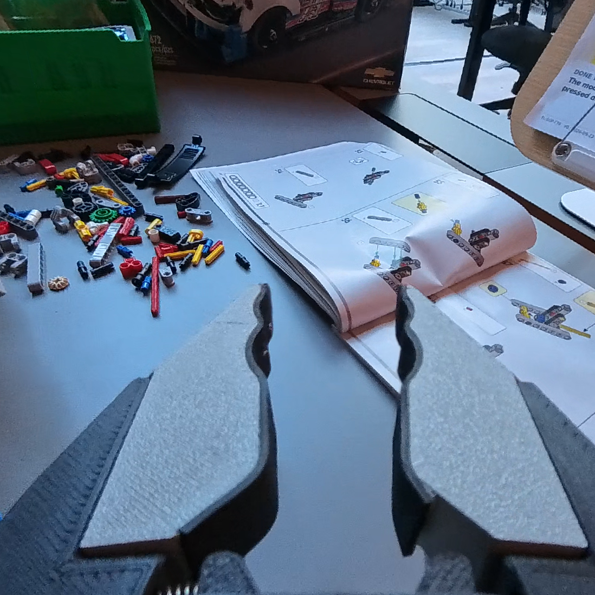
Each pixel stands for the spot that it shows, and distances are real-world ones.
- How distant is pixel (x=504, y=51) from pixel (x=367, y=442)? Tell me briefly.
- ~2461 millimeters
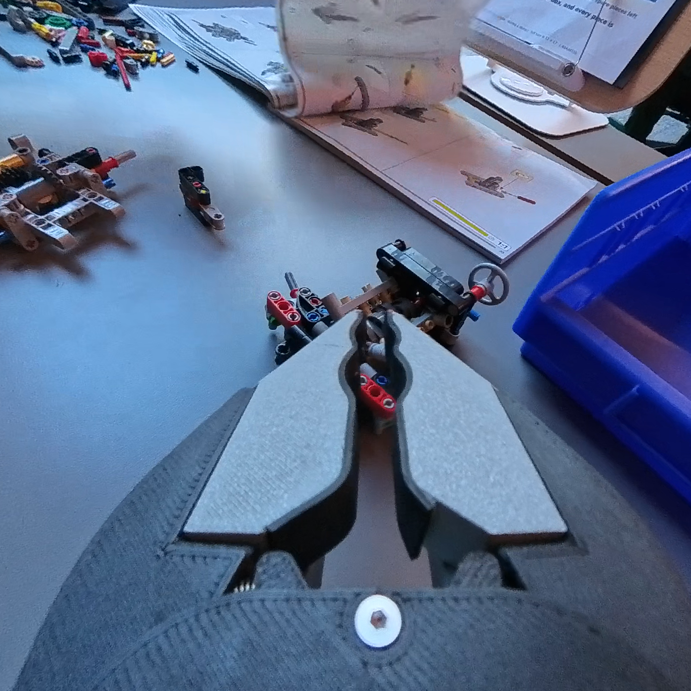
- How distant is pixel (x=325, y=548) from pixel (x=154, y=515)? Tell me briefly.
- ~30 millimeters
